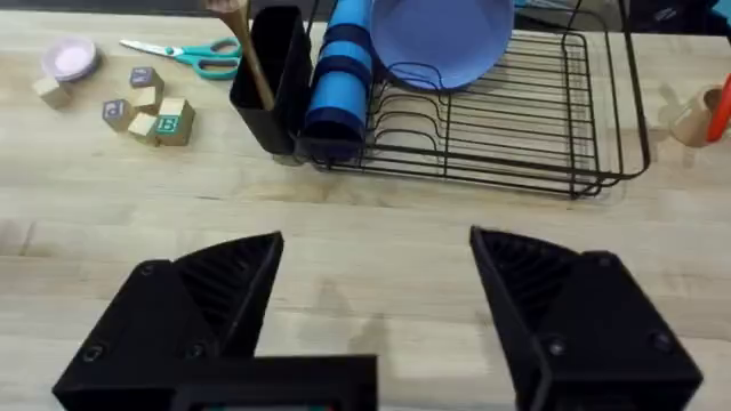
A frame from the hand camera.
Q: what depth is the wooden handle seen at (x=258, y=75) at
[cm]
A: Around 47 cm
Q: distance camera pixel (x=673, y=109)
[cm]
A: Around 59 cm
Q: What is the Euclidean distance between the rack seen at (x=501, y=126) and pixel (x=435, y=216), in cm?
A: Around 17 cm
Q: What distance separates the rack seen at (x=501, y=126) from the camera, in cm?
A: Around 58 cm
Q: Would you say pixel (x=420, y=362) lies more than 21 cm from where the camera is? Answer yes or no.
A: Yes
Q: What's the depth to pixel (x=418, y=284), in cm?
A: Around 49 cm
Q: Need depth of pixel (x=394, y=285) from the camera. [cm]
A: Around 49 cm
